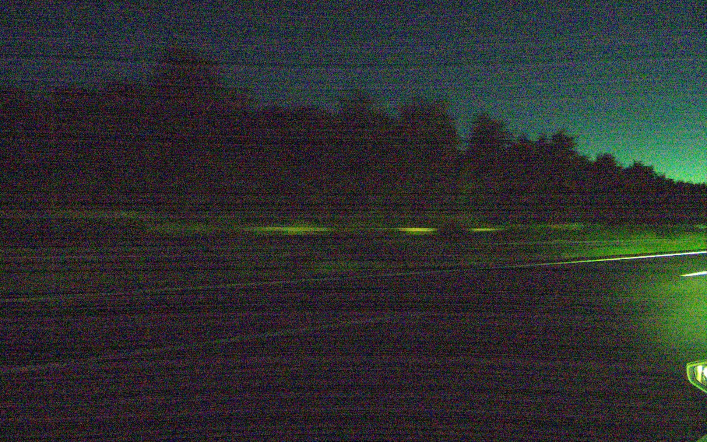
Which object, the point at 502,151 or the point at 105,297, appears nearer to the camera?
the point at 105,297

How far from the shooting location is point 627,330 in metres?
5.32

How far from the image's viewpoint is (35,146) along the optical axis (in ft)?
85.8

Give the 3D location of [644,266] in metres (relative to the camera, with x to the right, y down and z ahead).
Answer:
(11.07, 1.58, 13.89)

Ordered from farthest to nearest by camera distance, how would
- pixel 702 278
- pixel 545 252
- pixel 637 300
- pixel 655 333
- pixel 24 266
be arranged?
pixel 545 252
pixel 702 278
pixel 24 266
pixel 637 300
pixel 655 333

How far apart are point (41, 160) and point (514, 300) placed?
31737mm

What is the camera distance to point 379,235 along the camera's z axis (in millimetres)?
13715

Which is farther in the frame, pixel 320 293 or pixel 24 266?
pixel 24 266

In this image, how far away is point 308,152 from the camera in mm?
36895

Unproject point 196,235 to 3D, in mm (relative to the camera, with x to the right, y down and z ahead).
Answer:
(-4631, 316, 10493)

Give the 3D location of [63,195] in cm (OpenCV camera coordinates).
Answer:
(-2145, -200, 2659)

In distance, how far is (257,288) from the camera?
8.20 m

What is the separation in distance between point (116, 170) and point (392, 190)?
2664 cm

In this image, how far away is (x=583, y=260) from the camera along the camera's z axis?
1614 centimetres

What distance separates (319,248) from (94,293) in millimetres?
6020

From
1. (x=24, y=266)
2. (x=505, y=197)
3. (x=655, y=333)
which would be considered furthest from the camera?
(x=505, y=197)

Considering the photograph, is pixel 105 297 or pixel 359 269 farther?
pixel 359 269

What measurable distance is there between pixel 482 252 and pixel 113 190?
90.8 feet

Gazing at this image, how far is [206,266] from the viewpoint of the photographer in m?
9.75

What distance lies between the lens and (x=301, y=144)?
37687mm

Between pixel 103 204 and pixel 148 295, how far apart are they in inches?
1046

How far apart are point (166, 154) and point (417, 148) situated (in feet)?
92.1

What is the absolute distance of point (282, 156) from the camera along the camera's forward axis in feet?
110
